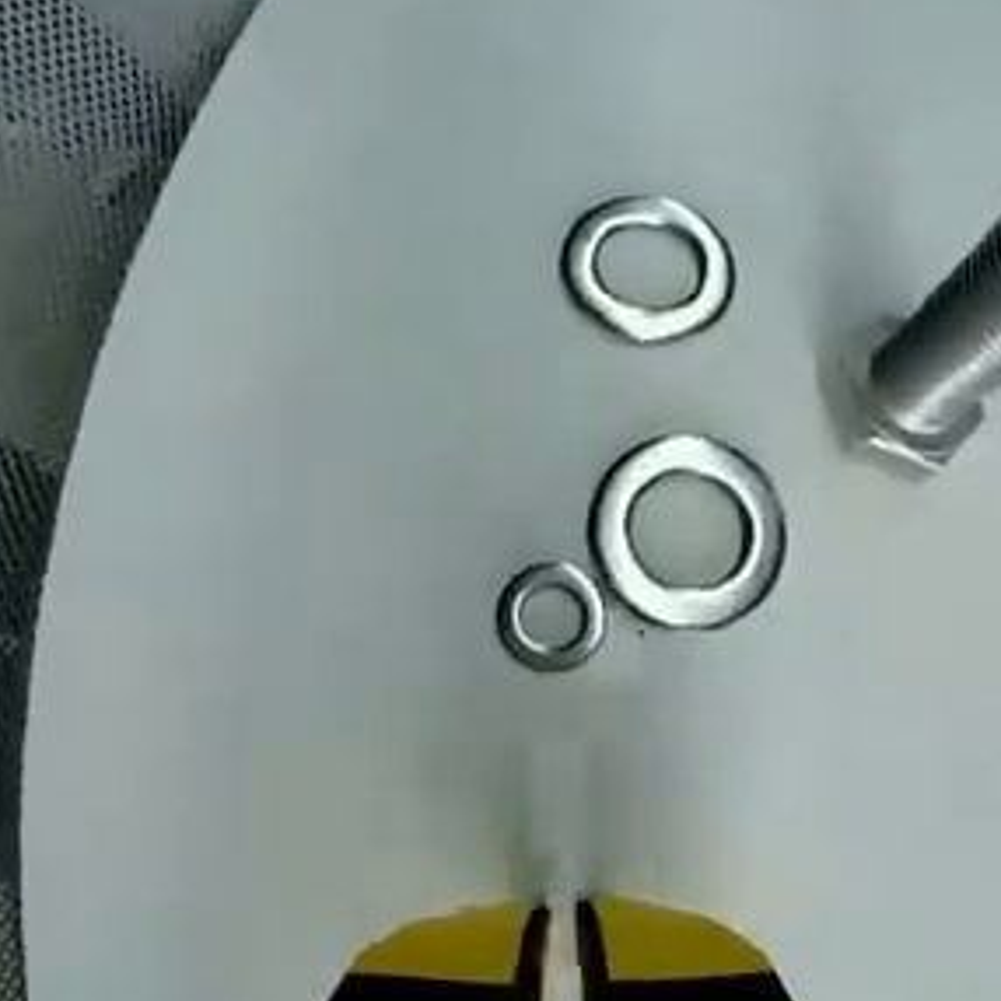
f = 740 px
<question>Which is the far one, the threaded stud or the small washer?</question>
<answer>small washer</answer>
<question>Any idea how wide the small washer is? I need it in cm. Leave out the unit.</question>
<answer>1.9</answer>
